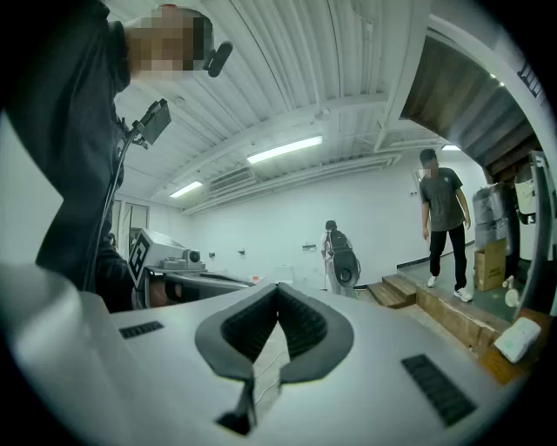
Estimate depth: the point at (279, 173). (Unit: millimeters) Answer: 3125 millimeters
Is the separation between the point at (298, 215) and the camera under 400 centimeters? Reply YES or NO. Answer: YES
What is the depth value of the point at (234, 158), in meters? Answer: 2.382 meters
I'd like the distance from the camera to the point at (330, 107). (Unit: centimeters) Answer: 130.0 centimeters
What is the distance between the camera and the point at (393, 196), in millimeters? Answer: 2297 millimeters
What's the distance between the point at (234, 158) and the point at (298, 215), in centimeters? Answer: 184.8 centimeters
